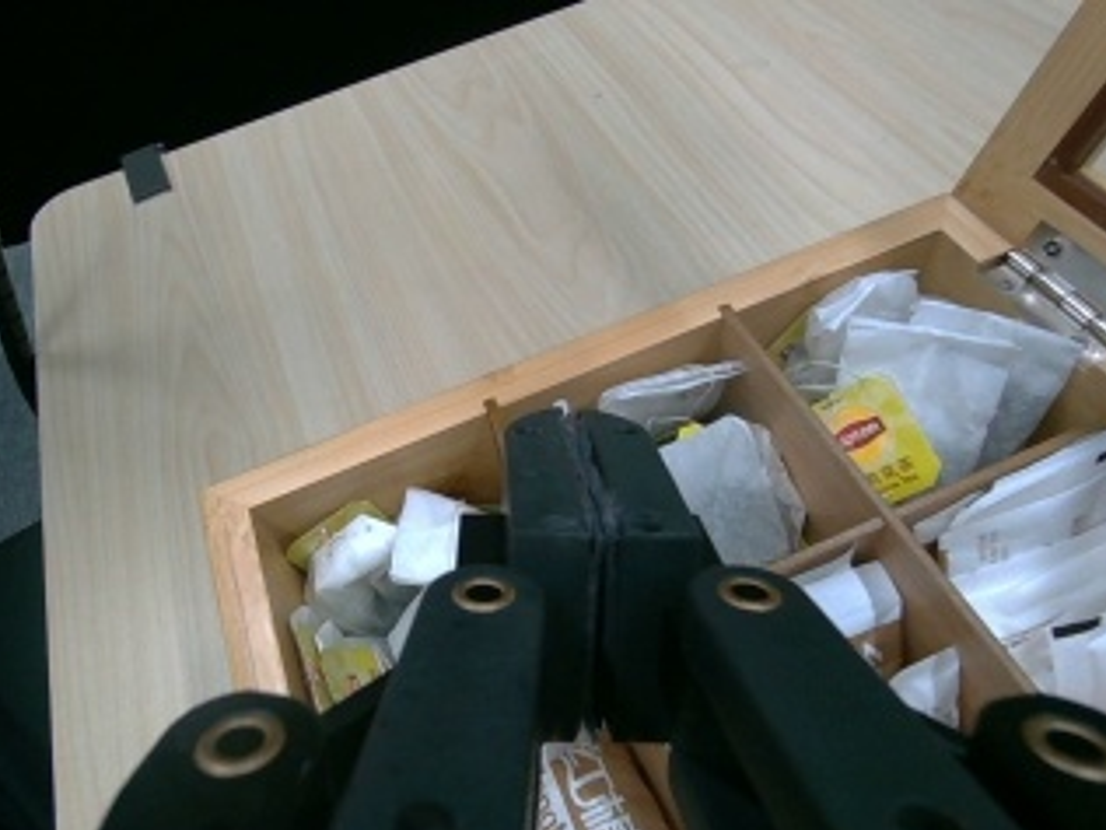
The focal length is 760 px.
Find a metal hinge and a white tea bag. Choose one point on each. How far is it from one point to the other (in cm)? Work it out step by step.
Metal hinge: at (1069, 288), depth ~ 19.6 cm
White tea bag: at (1041, 362), depth ~ 18.9 cm
Difference in the image plane ~ 2.3 cm
Depth difference = 19.6 - 18.9 = 0.7 cm
Distance = sqrt(difference in the image plane**2 + depth difference**2) = sqrt(2.3**2 + 0.7**2) = 2.4 cm
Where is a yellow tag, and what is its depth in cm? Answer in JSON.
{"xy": [866, 415], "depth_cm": 19.5}
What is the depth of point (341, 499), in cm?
20.6
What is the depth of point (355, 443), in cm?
20.1
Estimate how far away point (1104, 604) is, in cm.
16.4
